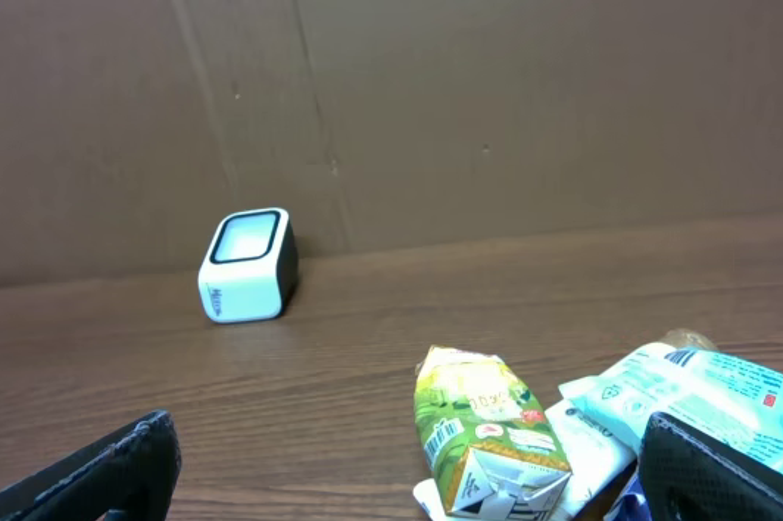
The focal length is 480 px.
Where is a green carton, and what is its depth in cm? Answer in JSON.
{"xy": [487, 433], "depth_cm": 24.1}
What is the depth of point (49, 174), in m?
0.670
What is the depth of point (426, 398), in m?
0.311
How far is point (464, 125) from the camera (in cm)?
57.2
